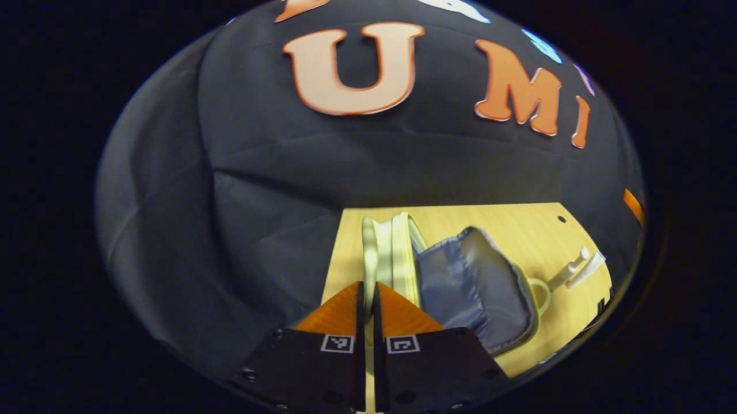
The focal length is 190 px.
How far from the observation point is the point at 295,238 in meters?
0.572

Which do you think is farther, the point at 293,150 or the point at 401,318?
the point at 293,150

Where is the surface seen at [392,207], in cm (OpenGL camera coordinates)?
(8.5, 1.0, -59.7)

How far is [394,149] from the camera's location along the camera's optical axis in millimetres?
444

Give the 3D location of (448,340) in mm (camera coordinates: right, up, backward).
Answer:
(38, -69, -59)

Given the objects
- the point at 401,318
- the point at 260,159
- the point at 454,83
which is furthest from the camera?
the point at 260,159

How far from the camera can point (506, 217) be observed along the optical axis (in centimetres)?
54.3

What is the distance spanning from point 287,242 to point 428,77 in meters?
0.678

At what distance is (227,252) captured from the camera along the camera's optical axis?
502 millimetres

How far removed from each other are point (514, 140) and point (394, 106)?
0.349 metres

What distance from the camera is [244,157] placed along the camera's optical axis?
0.421m

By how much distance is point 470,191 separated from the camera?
0.511m

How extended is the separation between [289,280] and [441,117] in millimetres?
834

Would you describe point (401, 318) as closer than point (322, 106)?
Yes

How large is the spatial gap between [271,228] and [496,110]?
761 millimetres

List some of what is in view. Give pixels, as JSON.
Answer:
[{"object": "pale-yellow hard-shell suitcase", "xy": [460, 282]}]

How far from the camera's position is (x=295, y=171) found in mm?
497

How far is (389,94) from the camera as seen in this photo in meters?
0.342
